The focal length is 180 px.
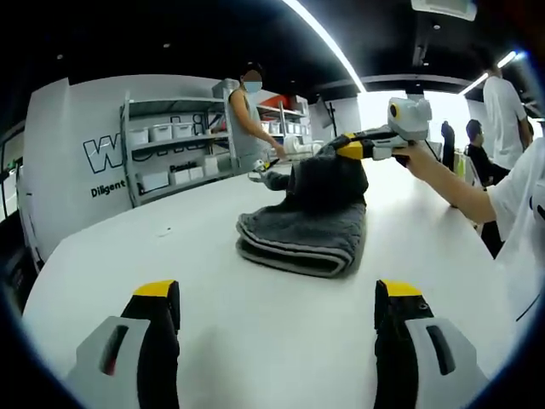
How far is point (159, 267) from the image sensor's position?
22.0 cm

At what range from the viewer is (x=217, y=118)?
114.93 inches

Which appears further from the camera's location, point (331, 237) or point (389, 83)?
point (389, 83)

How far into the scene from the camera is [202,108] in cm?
247.0

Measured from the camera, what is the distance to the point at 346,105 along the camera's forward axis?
5.248m

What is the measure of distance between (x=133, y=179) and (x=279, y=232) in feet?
6.464

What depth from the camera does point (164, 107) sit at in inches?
74.22

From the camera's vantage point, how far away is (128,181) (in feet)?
5.897

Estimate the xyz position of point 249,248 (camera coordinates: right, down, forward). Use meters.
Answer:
(-0.038, 0.061, 0.247)

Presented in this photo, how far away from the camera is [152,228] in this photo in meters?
0.395

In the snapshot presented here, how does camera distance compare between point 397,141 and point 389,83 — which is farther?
point 389,83

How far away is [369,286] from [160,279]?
25.3cm

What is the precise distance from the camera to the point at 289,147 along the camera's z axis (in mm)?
1396

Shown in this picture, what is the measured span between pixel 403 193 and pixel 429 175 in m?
0.162

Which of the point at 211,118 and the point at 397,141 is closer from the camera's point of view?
the point at 397,141

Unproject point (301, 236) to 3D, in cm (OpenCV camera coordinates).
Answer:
(3.0, 3.8, 21.3)

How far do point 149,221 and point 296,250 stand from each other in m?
0.497

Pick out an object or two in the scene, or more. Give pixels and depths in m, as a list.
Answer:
- folded terry towel (302,234): 0.217 m
- white table (213,332): 0.118 m
